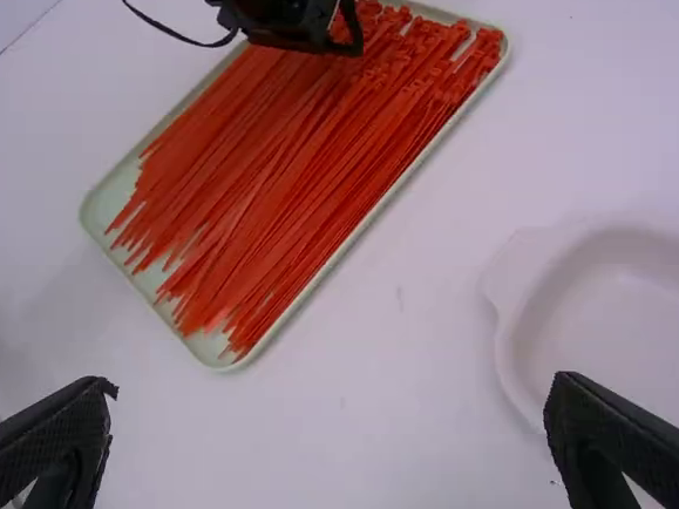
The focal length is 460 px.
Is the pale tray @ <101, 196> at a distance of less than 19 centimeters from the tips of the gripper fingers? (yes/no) No
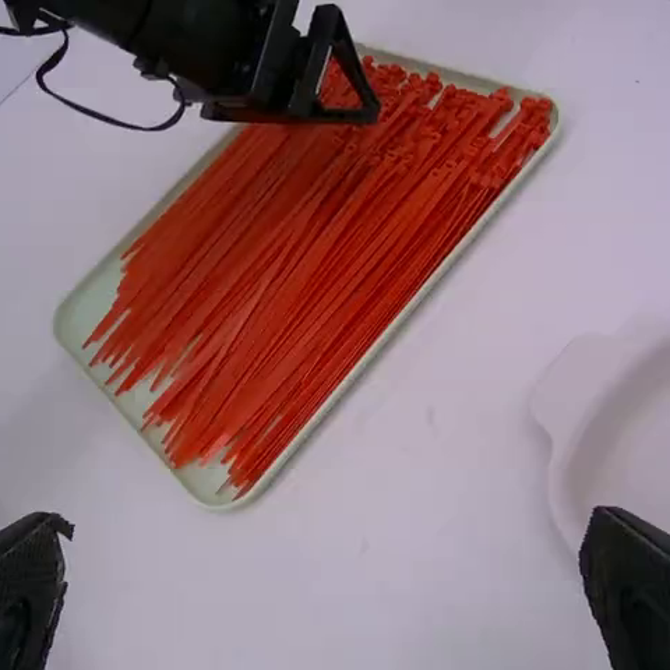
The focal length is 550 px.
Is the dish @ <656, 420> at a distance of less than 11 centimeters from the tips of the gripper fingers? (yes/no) No
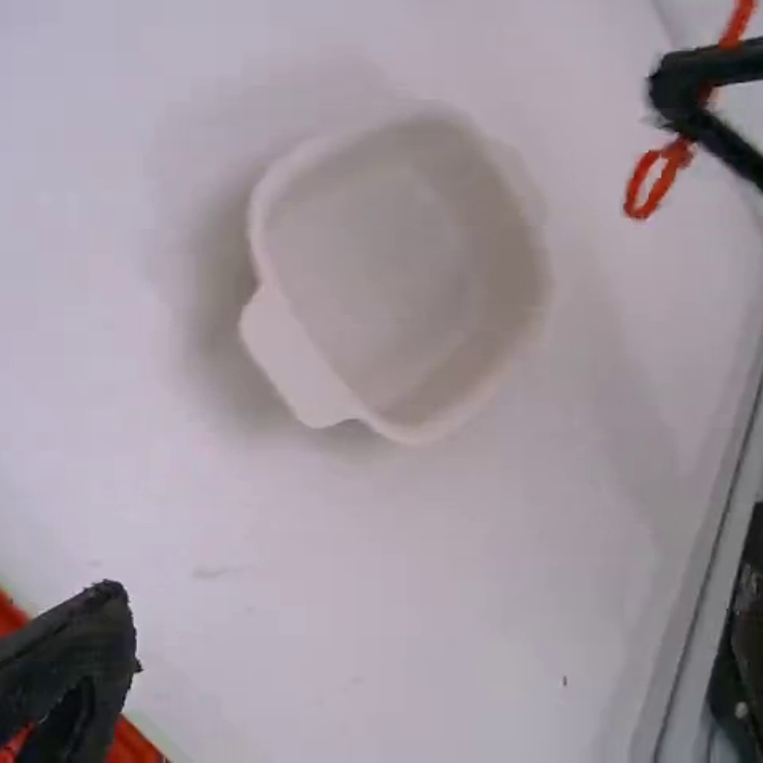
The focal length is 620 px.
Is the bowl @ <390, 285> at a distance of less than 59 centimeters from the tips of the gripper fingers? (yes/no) Yes
